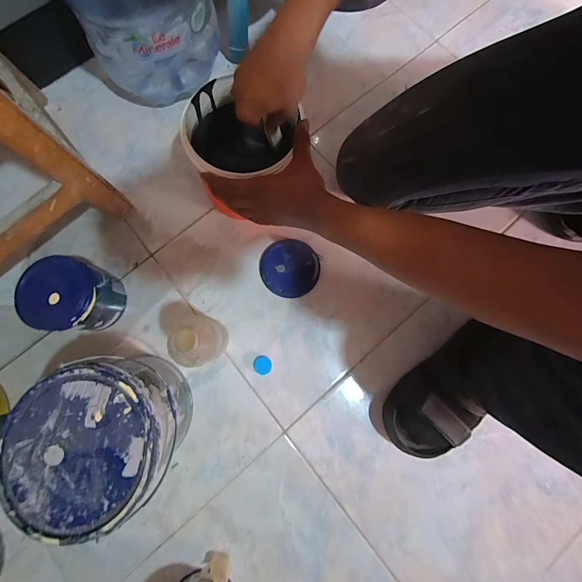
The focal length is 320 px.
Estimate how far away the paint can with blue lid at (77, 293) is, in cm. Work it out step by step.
Edge pixels: (14, 294), (127, 294)
Real size ≈ 18.9 cm
Size in pixels = 127 - 14 = 113 px
Distance = focal length × real size / size in pixels = 320 × 18.9 / 113 = 53.5 cm
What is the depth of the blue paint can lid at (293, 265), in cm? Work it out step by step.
Edge pixels: (258, 268), (320, 268)
Real size ≈ 11.7 cm
Size in pixels = 320 - 258 = 62 px
Distance = focal length × real size / size in pixels = 320 × 11.7 / 62 = 60.4 cm
